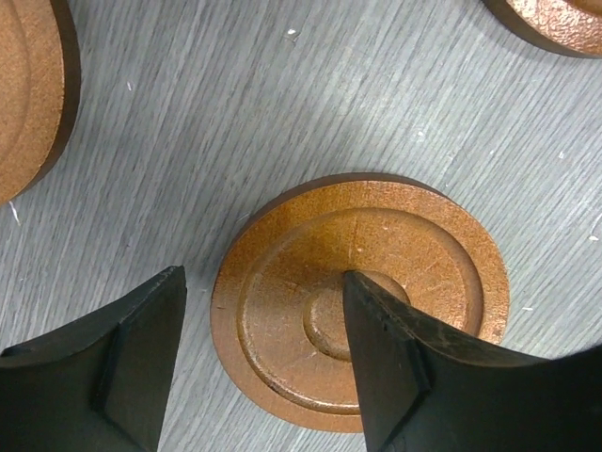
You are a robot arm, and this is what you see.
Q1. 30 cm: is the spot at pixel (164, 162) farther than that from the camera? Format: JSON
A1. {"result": false}

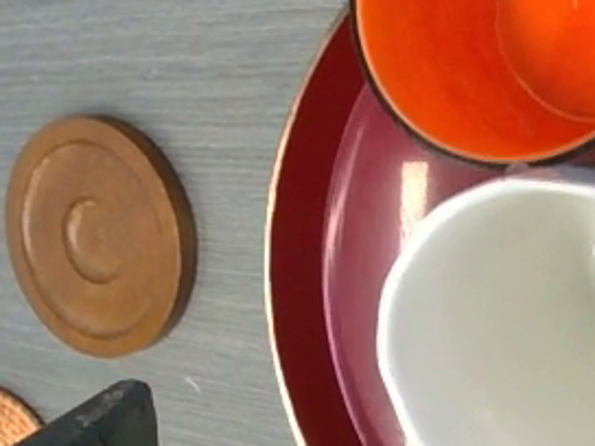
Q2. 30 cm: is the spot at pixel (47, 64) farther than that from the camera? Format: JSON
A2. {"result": true}

